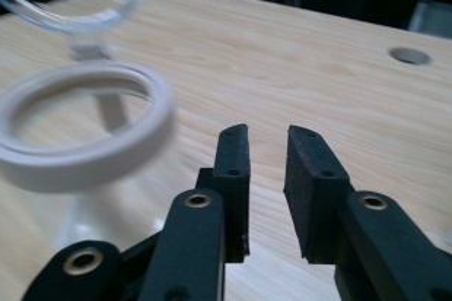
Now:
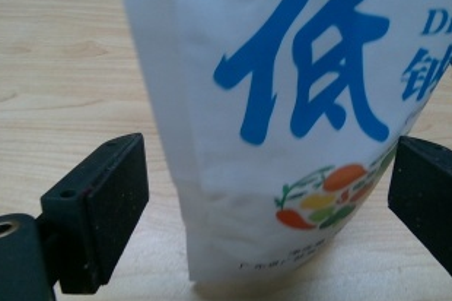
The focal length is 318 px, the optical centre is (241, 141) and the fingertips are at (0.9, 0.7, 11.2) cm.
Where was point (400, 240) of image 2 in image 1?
out of view
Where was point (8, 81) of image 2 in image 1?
[285, 76]
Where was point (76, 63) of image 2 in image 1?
[332, 77]
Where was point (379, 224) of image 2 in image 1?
out of view
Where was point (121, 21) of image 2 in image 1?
[362, 55]
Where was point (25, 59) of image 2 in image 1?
[295, 65]
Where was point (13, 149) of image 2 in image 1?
[297, 119]
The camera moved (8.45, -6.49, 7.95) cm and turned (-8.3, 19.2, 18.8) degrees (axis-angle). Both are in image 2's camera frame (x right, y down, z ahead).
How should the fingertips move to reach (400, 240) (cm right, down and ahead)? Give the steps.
Same point in image 1: out of view, so can't triangulate
Depth ≈ 16.2 cm
Right of the camera = (x − centre x) × depth ÷ focal length = (400 − 241) × 16.2 ÷ 318 = 8.1 cm
Down from the camera = (y − centre y) × depth ÷ focal length = (240 − 141) × 16.2 ÷ 318 = 5.0 cm
From the fingertips = (right, down, depth) − fingertips = (8.1, 5.0, 16.2) − (0.9, 0.7, 11.2) = (7.2, 4.3, 5.0) cm
If I closed now, would that point be between the fingertips? no
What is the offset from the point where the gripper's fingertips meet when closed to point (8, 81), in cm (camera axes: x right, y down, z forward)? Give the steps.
Same point in image 1: (285, 76)
Lens distortion: small
Corrected for the turn = (285, 76) rotated by (8.3, -19.2, -18.8) degrees = (146, 31)
Disparity in x = 146 − 8 = 138 px
Pixels from centre = 146 − 241 = -95 px
Depth = (focal length × move right − pixels from centre × move ahead) ÷ disparity = (318 × 8.45 − (-95) × 7.95) ÷ 138 = (2687.1 − (-755.25)) ÷ 138 = 3442.35 ÷ 138 = 24.9 cm
Right of the camera ≈ -18.5 cm
Down from the camera ≈ -4.8 cm
From the fingertips = (right, down, depth) − fingertips = (-18.5, -4.8, 24.9) − (0.9, 0.7, 11.2) = (-19.4, -5.5, 13.7) cm
If I closed now, would that point be between the fingertips? no
